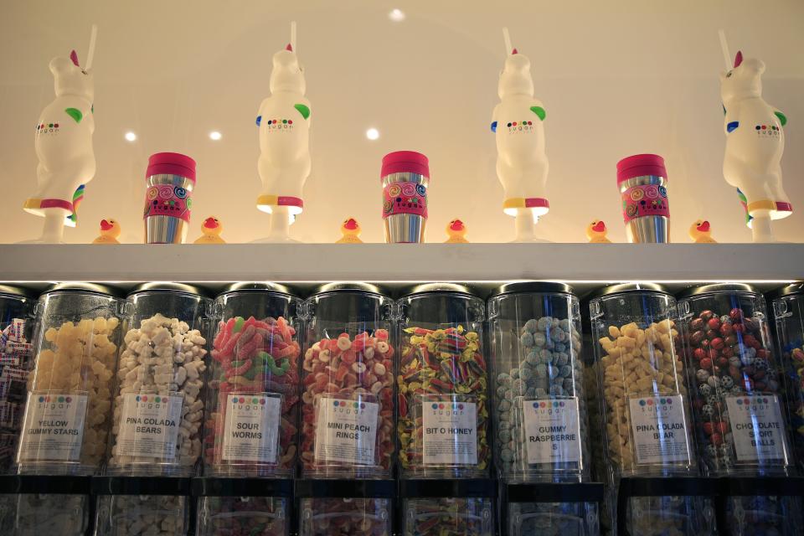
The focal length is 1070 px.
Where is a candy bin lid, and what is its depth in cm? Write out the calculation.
Pixel: (533, 288)
Endpoints: (492, 291), (571, 287)
Apparent size = sqrt((571 - 492)^2 + (291 - 287)^2) = 79 px
Physical size: about 14.9 cm
Distance from the camera = focal length * physical size / apparent size = 1070 * 14.9 / 79 = 201.8 cm
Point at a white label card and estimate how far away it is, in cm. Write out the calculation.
Pixel: (659, 429)
Endpoints: (651, 396), (667, 462)
Apparent size = sqrt((667 - 651)^2 + (462 - 396)^2) = 68 px
Physical size: about 12.1 cm
Distance from the camera = focal length * physical size / apparent size = 1070 * 12.1 / 68 = 190.4 cm
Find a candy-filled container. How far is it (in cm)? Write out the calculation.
Pixel: (538, 383)
Endpoints: (530, 282), (545, 480)
Apparent size = sqrt((545 - 530)^2 + (480 - 282)^2) = 199 px
Physical size: about 36.0 cm
Distance from the camera = focal length * physical size / apparent size = 1070 * 36.0 / 199 = 193.6 cm
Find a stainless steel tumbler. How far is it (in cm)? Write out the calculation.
Pixel: (168, 198)
Endpoints: (163, 243), (172, 152)
Apparent size = sqrt((172 - 163)^2 + (243 - 152)^2) = 91 px
Physical size: about 17.9 cm
Distance from the camera = focal length * physical size / apparent size = 1070 * 17.9 / 91 = 210.5 cm
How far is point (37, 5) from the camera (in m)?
2.584
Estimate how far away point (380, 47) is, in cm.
255.0
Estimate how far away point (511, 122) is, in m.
2.175
